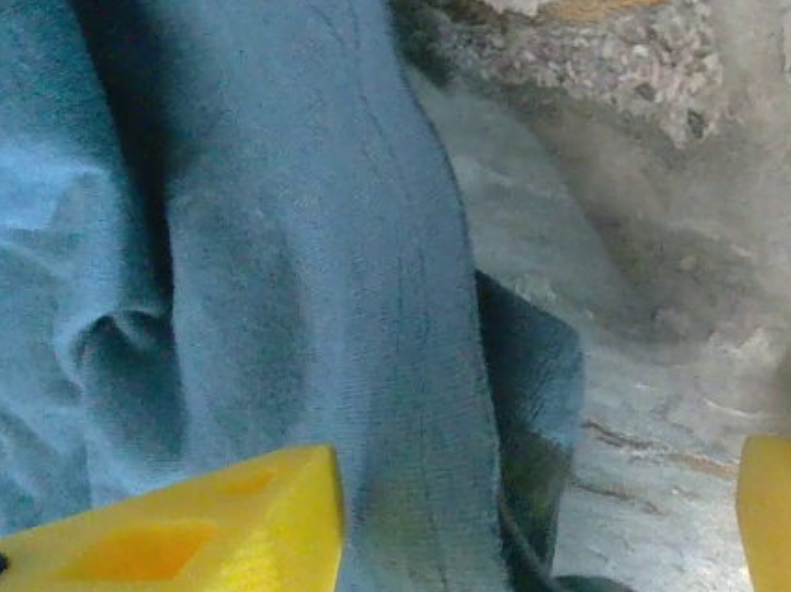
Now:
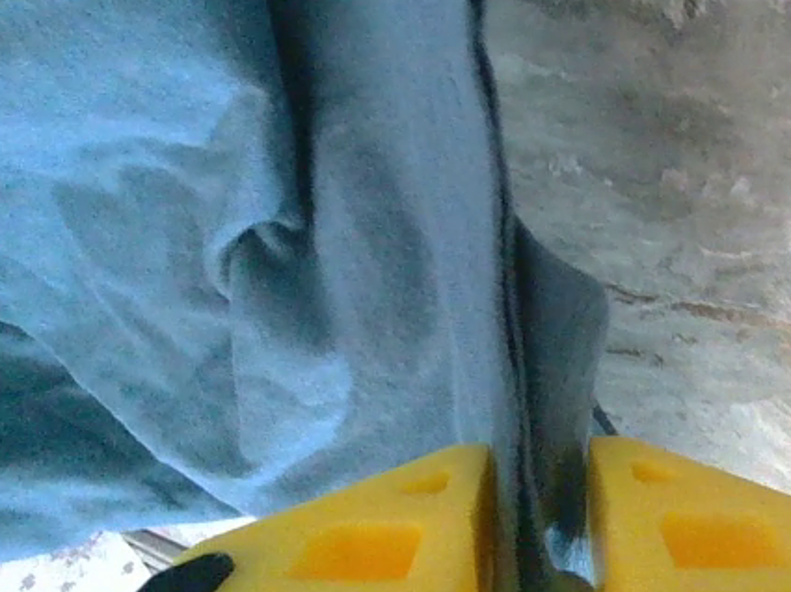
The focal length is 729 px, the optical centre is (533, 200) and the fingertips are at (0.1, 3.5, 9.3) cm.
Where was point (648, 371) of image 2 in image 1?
[639, 517]
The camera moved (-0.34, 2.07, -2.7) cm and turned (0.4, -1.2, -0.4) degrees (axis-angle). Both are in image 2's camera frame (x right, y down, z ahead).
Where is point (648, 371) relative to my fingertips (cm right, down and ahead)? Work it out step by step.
Same point in image 1: (639, 517)
Lens distortion: small
Corrected for the turn = (639, 517) rotated by (-0.4, 1.2, 0.4) degrees = (653, 525)
Shift in y = 525 − 371 = 154 px
Pixels from centre = 525 − 200 = 325 px
Depth = (focal length × move down − pixels from centre × move ahead) / shift = (729 × 2.07 − 325 × (-2.7)) / 154 = (1509.03 − (-877.5)) / 154 = 2386.53 / 154 = 15.5 cm
Right of the camera = (x − centre x) × depth / focal length = (648 − 533) × 15.5 / 729 = 2.4 cm
Down from the camera = (y − centre y) × depth / focal length = (371 − 200) × 15.5 / 729 = 3.6 cm
From the fingertips = (right, down, depth) − fingertips = (2.4, 3.6, 15.5) − (0.1, 3.5, 9.3) = (2.3, 0.1, 6.2) cm
If I closed now, would that point be between the fingertips? no
